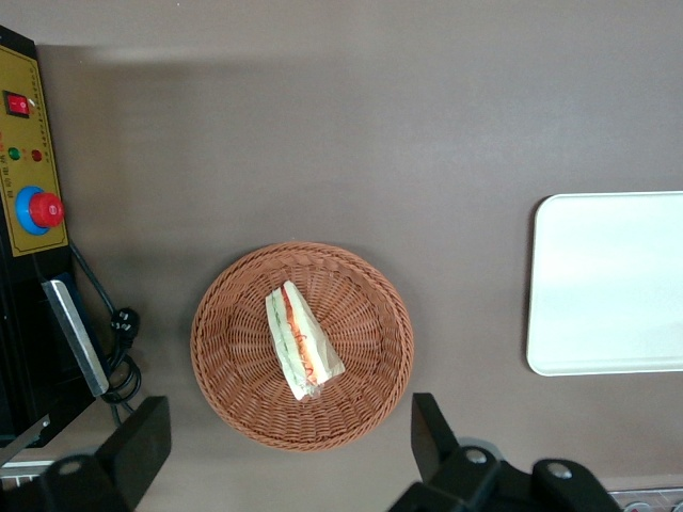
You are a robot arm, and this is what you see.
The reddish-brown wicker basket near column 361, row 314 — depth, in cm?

57.9 centimeters

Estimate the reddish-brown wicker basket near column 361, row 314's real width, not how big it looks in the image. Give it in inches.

11.5 inches

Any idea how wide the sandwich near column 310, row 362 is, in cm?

6.3 centimeters

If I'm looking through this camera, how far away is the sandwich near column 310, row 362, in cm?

48.6 centimeters

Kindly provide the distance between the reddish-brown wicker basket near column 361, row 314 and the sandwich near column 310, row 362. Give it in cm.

12.2 centimeters

